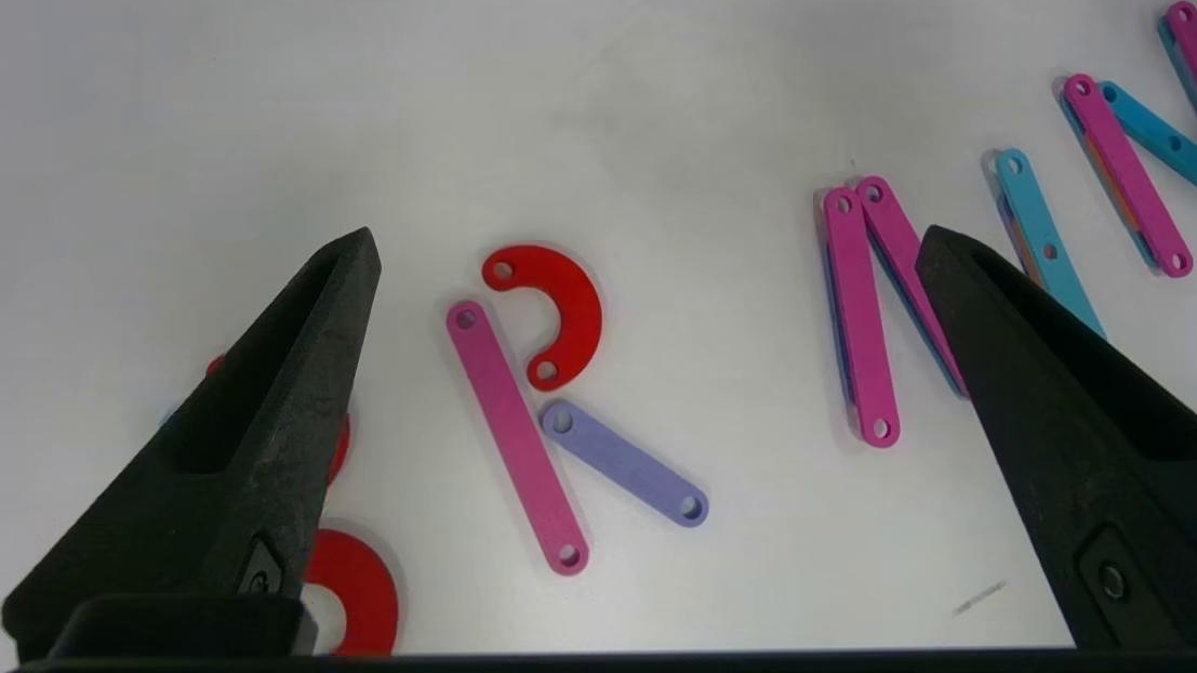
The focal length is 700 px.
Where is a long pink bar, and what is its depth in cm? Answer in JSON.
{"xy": [848, 247], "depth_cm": 35.2}
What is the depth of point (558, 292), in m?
0.326
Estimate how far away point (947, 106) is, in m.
0.392
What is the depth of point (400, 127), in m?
0.331
